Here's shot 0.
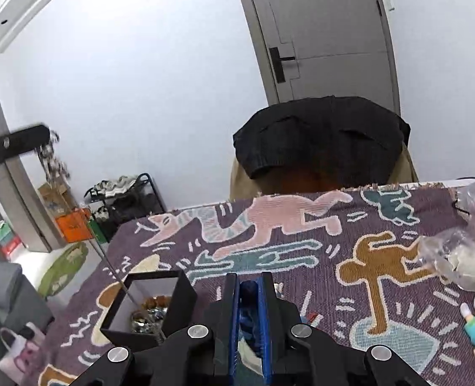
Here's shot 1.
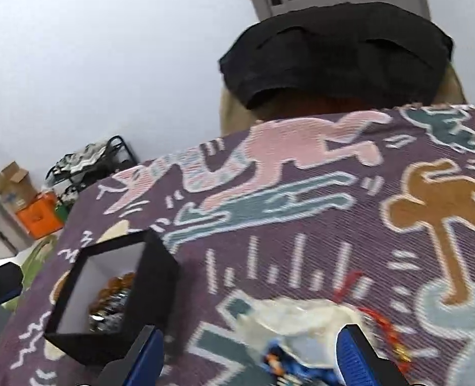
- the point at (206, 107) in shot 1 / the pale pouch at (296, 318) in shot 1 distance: 1.69 metres
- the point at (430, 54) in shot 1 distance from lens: 0.47 metres
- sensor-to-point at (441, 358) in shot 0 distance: 0.17 metres
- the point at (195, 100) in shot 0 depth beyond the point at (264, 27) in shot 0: 0.32 metres
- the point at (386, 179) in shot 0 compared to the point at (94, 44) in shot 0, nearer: the point at (386, 179) in shot 0
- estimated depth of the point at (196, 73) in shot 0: 1.61 metres
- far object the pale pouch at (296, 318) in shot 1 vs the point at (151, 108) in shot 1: the point at (151, 108) in shot 1
